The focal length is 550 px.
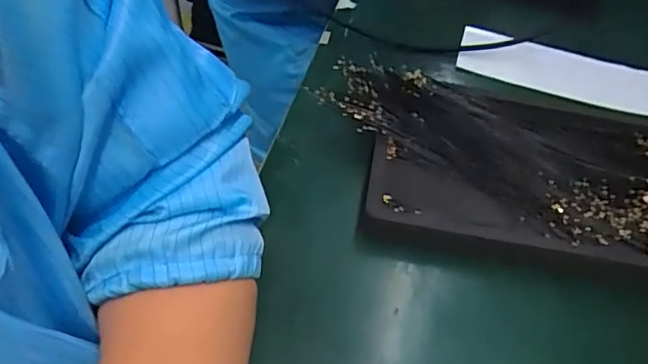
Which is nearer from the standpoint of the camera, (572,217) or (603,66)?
(572,217)

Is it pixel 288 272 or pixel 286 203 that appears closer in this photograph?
pixel 288 272

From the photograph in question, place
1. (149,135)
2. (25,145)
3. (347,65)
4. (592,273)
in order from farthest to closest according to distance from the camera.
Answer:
(347,65) → (592,273) → (149,135) → (25,145)

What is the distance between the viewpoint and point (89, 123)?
0.217 m

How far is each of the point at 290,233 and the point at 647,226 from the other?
24.5 centimetres

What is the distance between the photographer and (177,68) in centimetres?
23.0

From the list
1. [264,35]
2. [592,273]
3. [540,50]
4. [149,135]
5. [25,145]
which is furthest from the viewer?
[264,35]

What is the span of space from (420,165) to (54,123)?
256 mm

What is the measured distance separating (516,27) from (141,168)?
52.1 centimetres

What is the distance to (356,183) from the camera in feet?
1.300

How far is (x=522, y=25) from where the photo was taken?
62.9 cm

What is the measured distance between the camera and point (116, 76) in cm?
21.6

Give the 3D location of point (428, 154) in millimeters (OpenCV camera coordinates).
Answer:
(77, -20, 406)

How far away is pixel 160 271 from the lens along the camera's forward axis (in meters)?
0.234

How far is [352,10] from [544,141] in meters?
0.260

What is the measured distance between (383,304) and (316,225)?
0.078m

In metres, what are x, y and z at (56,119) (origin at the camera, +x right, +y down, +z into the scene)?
(-0.097, -0.023, 0.208)

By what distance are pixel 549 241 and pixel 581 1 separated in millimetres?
368

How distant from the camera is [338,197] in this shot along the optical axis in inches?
15.57

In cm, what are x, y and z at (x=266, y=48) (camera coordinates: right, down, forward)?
(-8.6, -20.0, 84.5)

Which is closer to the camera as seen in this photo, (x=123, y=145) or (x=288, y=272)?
(x=123, y=145)

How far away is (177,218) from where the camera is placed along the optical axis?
0.240 meters

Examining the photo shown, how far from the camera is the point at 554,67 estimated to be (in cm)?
51.5
